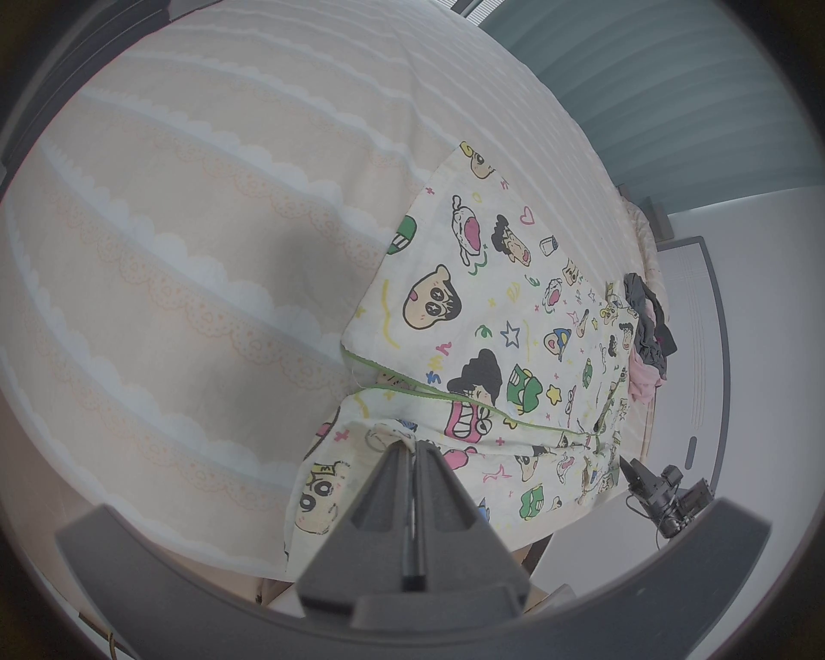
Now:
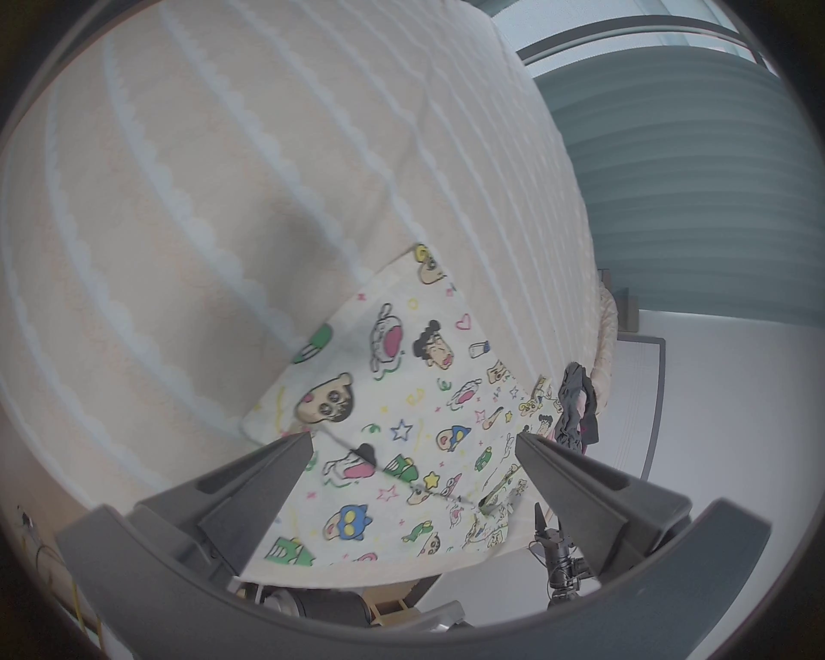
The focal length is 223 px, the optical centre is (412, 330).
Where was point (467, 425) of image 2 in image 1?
[567, 327]
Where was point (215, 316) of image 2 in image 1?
[287, 219]
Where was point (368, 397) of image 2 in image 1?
[469, 294]
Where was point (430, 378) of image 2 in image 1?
[518, 275]
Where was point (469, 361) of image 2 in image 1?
[544, 259]
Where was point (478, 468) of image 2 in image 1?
[585, 384]
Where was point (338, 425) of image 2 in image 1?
[452, 325]
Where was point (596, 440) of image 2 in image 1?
[674, 348]
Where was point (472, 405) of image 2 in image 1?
[562, 307]
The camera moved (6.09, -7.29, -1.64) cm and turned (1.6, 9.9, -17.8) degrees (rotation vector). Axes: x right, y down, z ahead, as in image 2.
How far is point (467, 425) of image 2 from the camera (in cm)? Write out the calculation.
In image 1: (567, 327)
Lens distortion: too large to triangulate
Estimated depth ≈ 28.6 cm
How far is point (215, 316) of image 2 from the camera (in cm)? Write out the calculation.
In image 1: (287, 219)
Lens distortion: too large to triangulate
Estimated depth ≈ 11.6 cm
